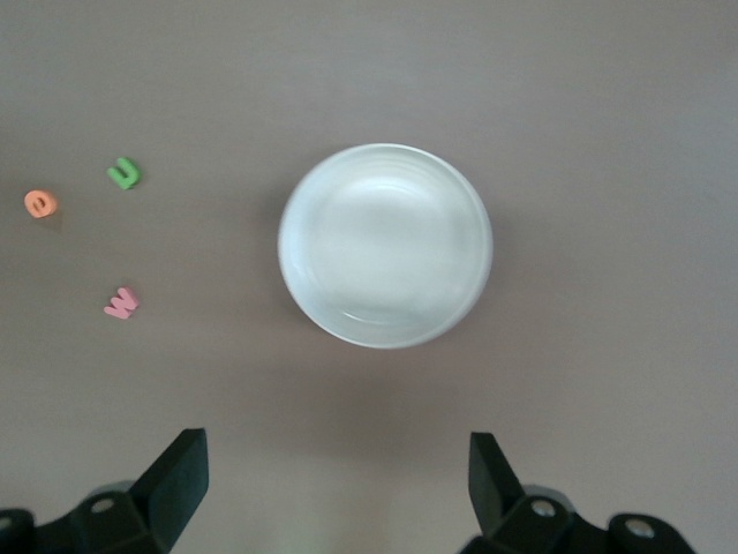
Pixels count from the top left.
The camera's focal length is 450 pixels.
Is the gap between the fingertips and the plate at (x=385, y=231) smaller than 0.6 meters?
Yes
